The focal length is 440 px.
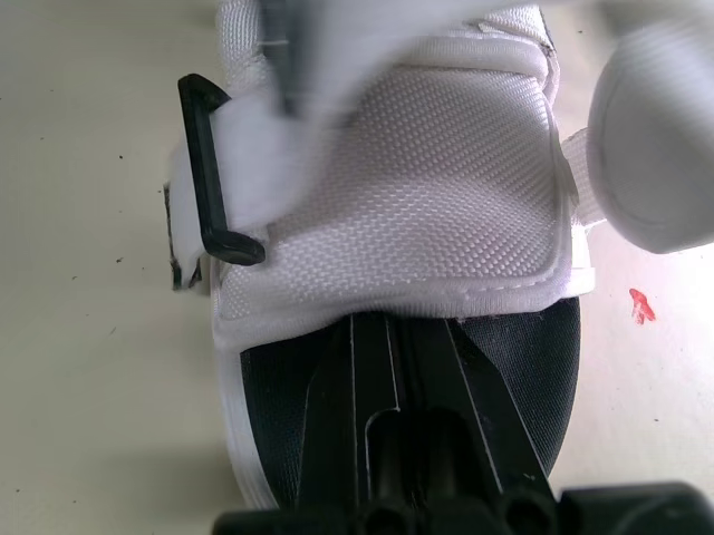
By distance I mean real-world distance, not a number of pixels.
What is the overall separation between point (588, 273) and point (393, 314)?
0.196 ft

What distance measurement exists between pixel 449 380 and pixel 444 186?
0.117 feet

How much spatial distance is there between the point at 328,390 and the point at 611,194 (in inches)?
2.76

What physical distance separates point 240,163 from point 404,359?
41 millimetres

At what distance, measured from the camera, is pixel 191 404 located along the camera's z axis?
0.103 m

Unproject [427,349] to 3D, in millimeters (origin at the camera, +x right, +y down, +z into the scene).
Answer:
(11, 12, 68)

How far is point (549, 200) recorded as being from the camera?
0.090 metres

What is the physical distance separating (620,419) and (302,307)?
0.114 metres

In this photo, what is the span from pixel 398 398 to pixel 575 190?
0.224ft

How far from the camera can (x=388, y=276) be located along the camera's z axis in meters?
0.070

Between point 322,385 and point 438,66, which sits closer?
point 322,385

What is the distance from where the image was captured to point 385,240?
0.073 m

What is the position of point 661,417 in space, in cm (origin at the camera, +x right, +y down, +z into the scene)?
(9.5, 4.7, 13.6)

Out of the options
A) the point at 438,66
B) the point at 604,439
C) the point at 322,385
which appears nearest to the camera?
the point at 322,385

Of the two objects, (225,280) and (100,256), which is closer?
(225,280)

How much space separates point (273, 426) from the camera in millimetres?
87

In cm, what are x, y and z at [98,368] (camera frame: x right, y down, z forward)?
(-6.0, 2.3, 9.9)

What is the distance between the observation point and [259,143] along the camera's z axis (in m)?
0.071

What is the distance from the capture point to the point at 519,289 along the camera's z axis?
0.253 ft

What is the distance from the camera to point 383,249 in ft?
0.238

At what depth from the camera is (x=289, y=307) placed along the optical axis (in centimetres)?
7.5

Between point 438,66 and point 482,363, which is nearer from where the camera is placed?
point 482,363

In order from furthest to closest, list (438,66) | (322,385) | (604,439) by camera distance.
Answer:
1. (604,439)
2. (438,66)
3. (322,385)
